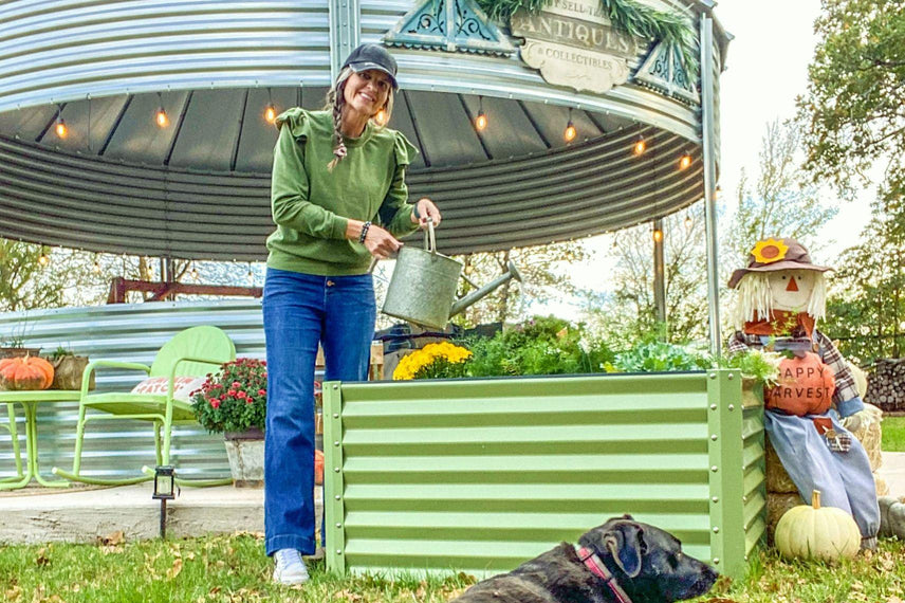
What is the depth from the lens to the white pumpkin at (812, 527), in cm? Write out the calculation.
Edge pixels: (773, 534), (861, 534)
Actual size parallel to the image plane ≈ 32.7 cm
Apparent size = 861 − 773 = 88 px
Focal length ≈ 970 px
Distance from the camera = focal length × actual size ÷ apparent size = 970 × 32.7 ÷ 88 = 360.4 cm
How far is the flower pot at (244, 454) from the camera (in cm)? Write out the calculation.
Edge pixels: (244, 431), (244, 487)
Actual size parallel to the image plane ≈ 33.2 cm
Apparent size = 487 − 431 = 56 px
Distance from the camera = focal length × actual size ÷ apparent size = 970 × 33.2 ÷ 56 = 575.1 cm
